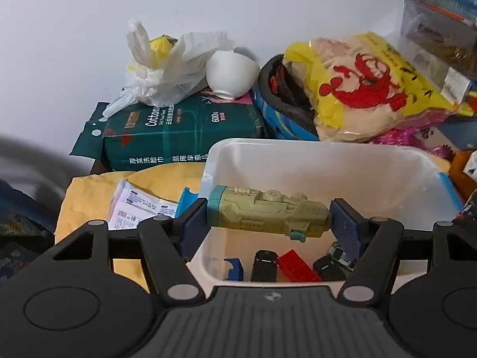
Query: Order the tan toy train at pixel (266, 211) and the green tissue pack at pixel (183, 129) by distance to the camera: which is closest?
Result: tan toy train
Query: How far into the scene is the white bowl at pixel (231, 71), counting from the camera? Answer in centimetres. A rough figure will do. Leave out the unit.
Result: 49
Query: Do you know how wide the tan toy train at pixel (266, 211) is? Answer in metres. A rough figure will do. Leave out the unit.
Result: 0.02
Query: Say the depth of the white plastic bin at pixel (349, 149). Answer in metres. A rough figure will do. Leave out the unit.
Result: 0.34
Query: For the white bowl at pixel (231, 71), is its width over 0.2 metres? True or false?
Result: False.
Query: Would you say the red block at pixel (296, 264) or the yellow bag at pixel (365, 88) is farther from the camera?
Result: yellow bag
